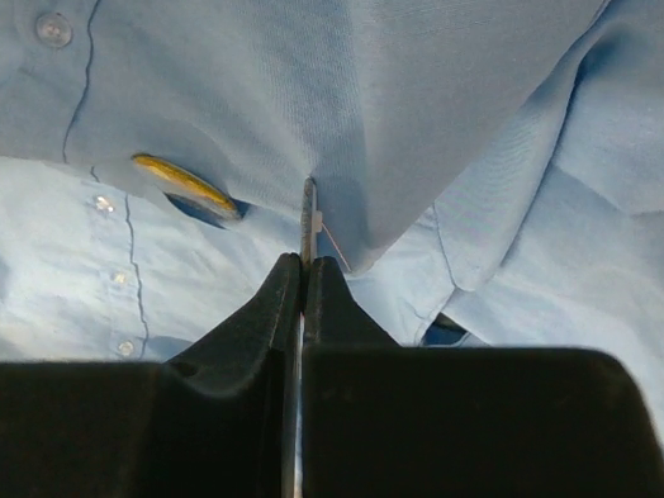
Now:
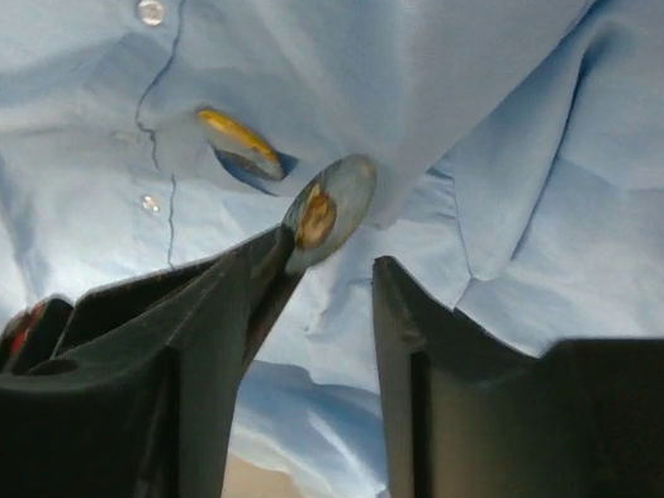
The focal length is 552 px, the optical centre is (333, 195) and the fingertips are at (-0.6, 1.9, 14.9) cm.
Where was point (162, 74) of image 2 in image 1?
[80, 108]
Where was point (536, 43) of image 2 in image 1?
[533, 71]
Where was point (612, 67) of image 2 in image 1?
[618, 75]
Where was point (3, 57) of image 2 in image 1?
out of view
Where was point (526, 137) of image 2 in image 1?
[514, 152]
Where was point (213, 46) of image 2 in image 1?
[136, 73]
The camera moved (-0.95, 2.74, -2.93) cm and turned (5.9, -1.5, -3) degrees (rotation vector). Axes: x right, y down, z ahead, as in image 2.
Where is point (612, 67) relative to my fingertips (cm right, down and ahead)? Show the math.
In image 1: (618, 75)
Lens distortion: small
Without the rotation = (618, 75) rotated by (-5.9, 1.5, 3) degrees = (636, 147)
Parallax in y = 147 − 67 = 80 px
Pixels from centre = 147 − 195 = -48 px
Depth = (focal length × move down − pixels from centre × move ahead) ÷ parallax = (552 × 2.74 − (-48) × (-2.93)) ÷ 80 = (1512.48 − 140.64) ÷ 80 = 1371.84 ÷ 80 = 17.1 cm
Right of the camera = (x − centre x) × depth ÷ focal length = (612 − 333) × 17.1 ÷ 552 = 8.6 cm
Down from the camera = (y − centre y) × depth ÷ focal length = (67 − 195) × 17.1 ÷ 552 = -4.0 cm
From the fingertips = (right, down, depth) − fingertips = (8.6, -4.0, 17.1) − (-0.6, 1.9, 14.9) = (9.2, -5.9, 2.2) cm
Between the fingers? no
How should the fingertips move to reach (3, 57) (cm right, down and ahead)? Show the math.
In image 1: out of view, so can't triangulate
Estimated depth ≈ 31.4 cm
Right of the camera ≈ -19.0 cm
Down from the camera ≈ -7.9 cm
From the fingertips = (right, down, depth) − fingertips = (-19.0, -7.9, 31.4) − (-0.6, 1.9, 14.9) = (-18.4, -9.8, 16.5) cm
Between the fingers? no
